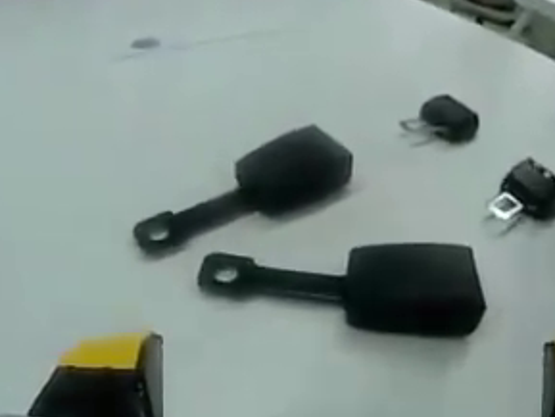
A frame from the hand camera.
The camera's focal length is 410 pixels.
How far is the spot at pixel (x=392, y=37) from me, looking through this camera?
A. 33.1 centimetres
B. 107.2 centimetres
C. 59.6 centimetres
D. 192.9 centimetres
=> C. 59.6 centimetres
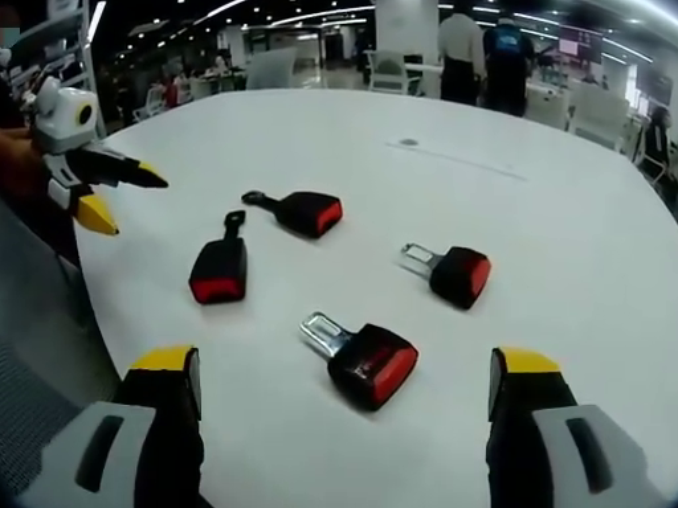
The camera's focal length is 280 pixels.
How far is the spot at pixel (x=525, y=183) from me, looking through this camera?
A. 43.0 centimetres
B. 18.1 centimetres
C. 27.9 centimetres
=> A. 43.0 centimetres
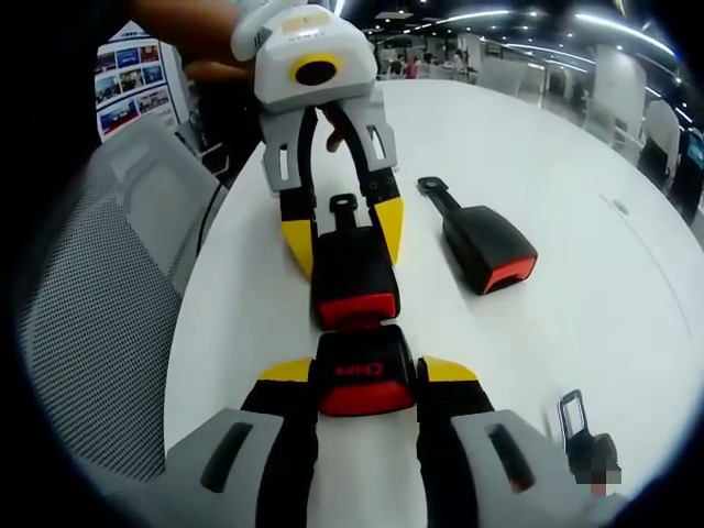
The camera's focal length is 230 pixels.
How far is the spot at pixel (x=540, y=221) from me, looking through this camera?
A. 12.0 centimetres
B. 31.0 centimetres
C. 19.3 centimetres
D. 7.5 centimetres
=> C. 19.3 centimetres
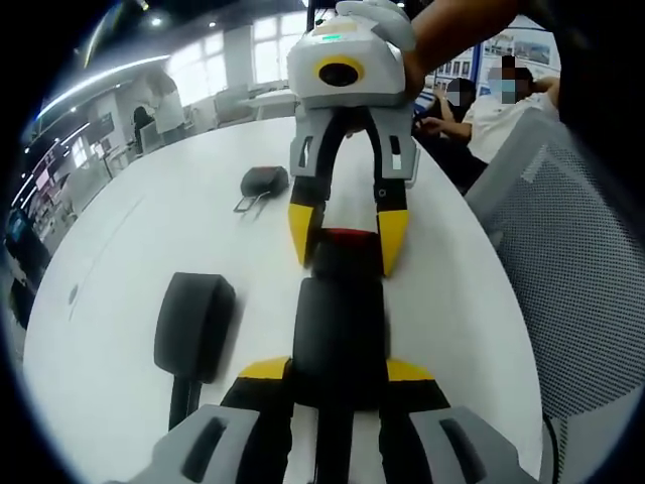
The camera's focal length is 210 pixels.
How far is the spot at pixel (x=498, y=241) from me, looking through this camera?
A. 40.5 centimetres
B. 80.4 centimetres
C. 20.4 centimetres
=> C. 20.4 centimetres
